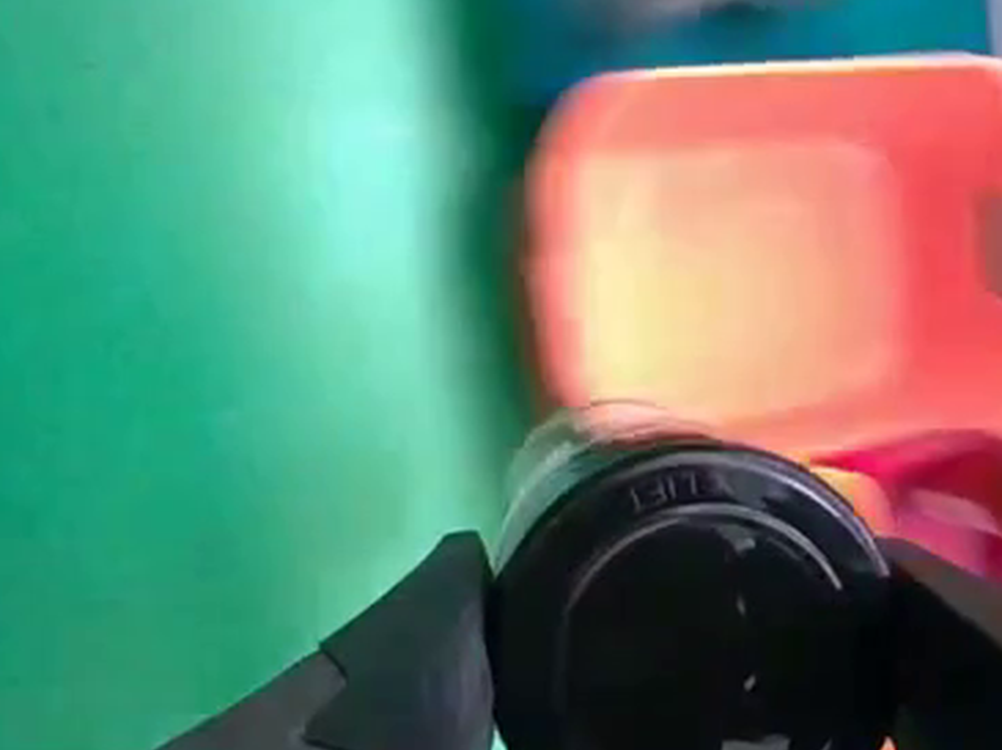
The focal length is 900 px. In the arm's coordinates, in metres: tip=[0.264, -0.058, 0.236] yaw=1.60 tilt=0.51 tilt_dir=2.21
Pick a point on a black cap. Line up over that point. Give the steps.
Black cap: pixel (533, 666)
Where the gripper would land: (691, 574)
Offset right in the picture ~ -0.023 m
Offset up in the picture ~ -0.005 m
Picture right, in the arm's axes = (cos(yaw), sin(yaw)) = (cos(1.60), sin(1.60)) = (-0.029, 1.000)
Picture up, in the arm's axes = (-sin(yaw), cos(yaw)) = (-1.000, -0.029)
Move = offset right * picture right + offset up * picture up = -0.023 * (-0.029, 1.000) + (-0.005) * (-1.000, -0.029) = (0.006, -0.023) m
New position = tip + move = (0.264, -0.058) + (0.006, -0.023) = (0.270, -0.081) m
Distance to move = sqrt(0.006**2 + (-0.023)**2) = 0.024 m
Lined up before moving (within 0.02 m)? 0.024 >= 0.02, so no
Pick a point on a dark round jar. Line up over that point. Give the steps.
Dark round jar: pixel (693, 663)
Where the gripper would land: (691, 574)
Offset right in the picture ~ -0.009 m
Offset up in the picture ~ -0.005 m
Picture right, in the arm's axes = (cos(yaw), sin(yaw)) = (cos(1.60), sin(1.60)) = (-0.029, 1.000)
Picture up, in the arm's axes = (-sin(yaw), cos(yaw)) = (-1.000, -0.029)
Move = offset right * picture right + offset up * picture up = -0.009 * (-0.029, 1.000) + (-0.005) * (-1.000, -0.029) = (0.005, -0.009) m
New position = tip + move = (0.264, -0.058) + (0.005, -0.009) = (0.269, -0.067) m
Distance to move = sqrt(0.005**2 + (-0.009)**2) = 0.010 m
Lined up before moving (within 0.02 m)? 0.010 < 0.02, so yes
